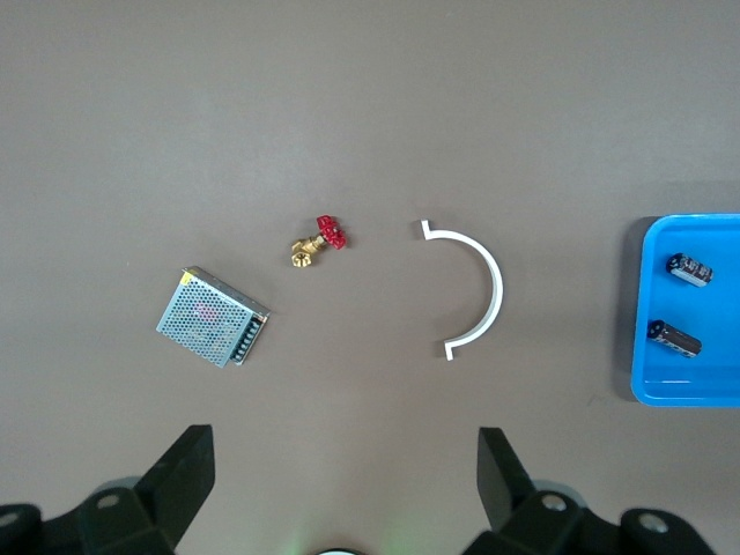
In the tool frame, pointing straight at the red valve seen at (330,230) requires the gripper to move up.
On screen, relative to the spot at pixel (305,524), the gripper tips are higher.
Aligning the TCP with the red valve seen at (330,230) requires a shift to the left.
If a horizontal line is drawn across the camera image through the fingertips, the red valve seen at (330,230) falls above it.
